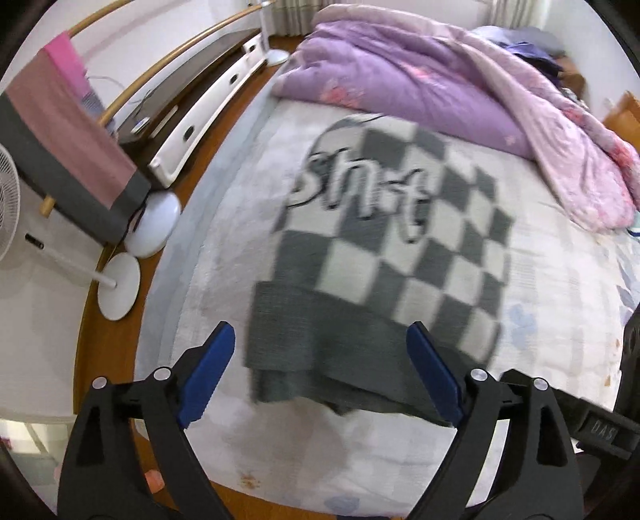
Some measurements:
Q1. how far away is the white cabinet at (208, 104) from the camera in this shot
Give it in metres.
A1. 1.164 m

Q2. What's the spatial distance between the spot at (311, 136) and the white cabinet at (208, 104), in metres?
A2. 1.123 m

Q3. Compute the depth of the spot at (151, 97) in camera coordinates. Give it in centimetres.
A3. 95.4 cm

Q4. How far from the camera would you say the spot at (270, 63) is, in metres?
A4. 1.662 m

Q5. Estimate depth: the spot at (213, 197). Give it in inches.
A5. 18.6 in

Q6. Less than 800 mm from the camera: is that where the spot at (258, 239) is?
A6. yes

